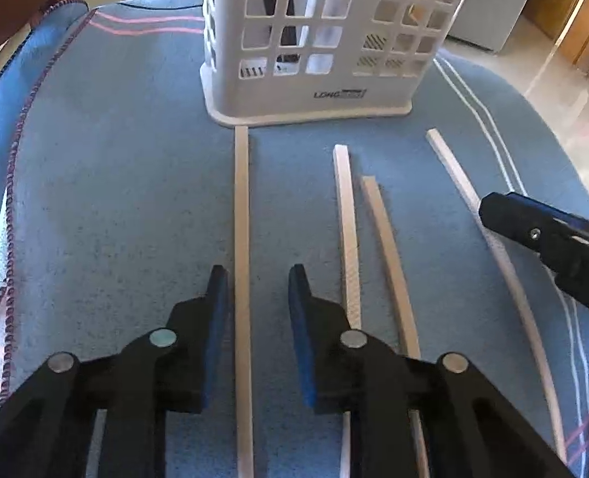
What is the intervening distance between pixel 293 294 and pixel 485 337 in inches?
3.85

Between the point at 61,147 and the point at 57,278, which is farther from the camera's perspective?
the point at 61,147

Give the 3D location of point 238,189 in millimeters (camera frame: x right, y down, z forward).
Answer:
(-25, -22, 148)

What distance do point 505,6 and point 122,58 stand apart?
184.7 cm

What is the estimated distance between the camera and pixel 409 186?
0.555 ft

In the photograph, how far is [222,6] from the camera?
110mm

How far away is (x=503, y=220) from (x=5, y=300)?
221 millimetres

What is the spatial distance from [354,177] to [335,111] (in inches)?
1.78

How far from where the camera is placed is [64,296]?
0.346ft

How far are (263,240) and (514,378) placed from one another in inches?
5.47

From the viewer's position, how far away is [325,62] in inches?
5.83

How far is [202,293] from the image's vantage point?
124 mm

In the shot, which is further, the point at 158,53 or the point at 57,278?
the point at 158,53

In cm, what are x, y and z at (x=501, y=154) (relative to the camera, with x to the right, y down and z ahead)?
(14.6, -5.2, 19.6)

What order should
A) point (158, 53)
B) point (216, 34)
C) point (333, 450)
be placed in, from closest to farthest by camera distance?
point (333, 450), point (216, 34), point (158, 53)

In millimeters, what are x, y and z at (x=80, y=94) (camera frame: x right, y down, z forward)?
(-116, -76, 143)

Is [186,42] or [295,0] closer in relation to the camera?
[295,0]

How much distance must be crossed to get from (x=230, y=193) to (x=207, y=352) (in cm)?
8.3

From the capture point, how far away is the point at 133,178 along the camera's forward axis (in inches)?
5.39

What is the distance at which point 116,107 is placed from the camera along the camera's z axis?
5.94 inches

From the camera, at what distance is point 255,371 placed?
4.49 inches

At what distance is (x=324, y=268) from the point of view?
0.139 metres

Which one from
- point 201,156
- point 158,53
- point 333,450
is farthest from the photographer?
point 158,53
